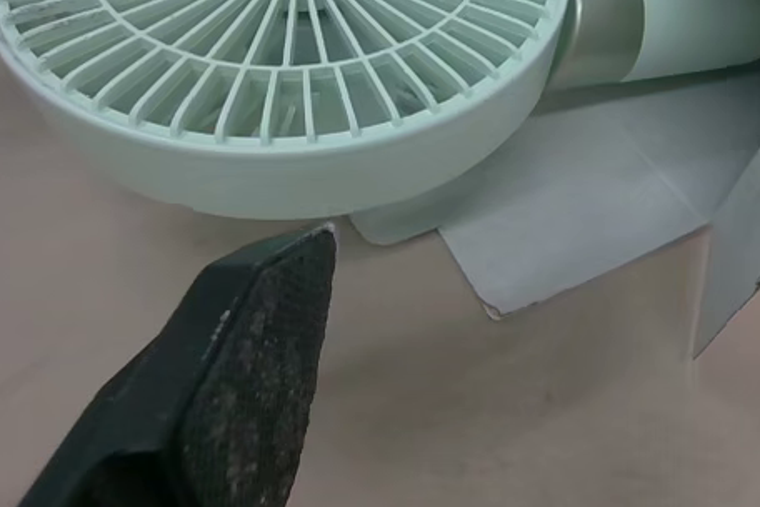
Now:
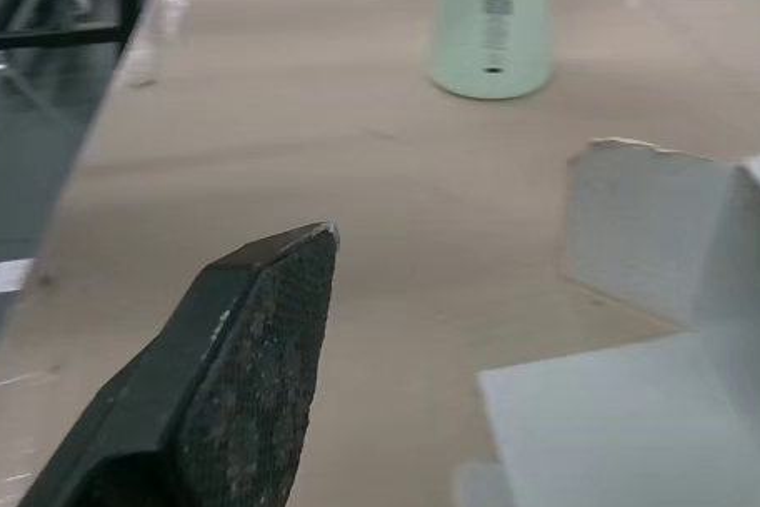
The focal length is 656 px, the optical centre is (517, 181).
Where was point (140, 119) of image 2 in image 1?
out of view
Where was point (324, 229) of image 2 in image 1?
on the gripper
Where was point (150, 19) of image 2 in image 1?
out of view
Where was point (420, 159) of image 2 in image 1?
out of view
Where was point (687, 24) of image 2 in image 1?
out of view
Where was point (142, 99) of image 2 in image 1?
out of view
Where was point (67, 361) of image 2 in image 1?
out of view
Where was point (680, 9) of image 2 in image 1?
out of view
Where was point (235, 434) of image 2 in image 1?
on the gripper
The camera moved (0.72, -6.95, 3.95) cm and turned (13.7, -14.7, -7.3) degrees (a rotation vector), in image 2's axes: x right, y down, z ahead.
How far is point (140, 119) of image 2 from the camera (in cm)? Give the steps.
Match in image 1: out of view, so can't triangulate
Depth ≈ 37.2 cm
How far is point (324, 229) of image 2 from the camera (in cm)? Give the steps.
Match in image 1: it moves with the camera, so can't triangulate
Depth ≈ 9.5 cm
